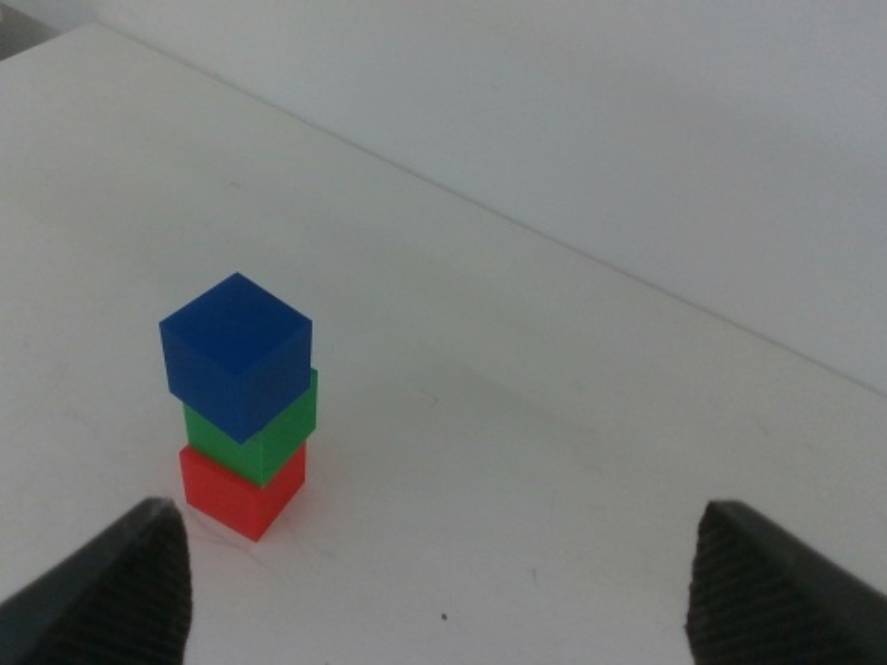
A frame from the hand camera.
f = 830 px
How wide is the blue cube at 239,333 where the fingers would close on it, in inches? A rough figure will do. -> 3 in
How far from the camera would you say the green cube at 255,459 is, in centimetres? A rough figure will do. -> 44 cm
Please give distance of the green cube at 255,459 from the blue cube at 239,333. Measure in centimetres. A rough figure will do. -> 8 cm
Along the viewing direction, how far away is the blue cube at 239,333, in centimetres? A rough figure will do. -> 40 cm
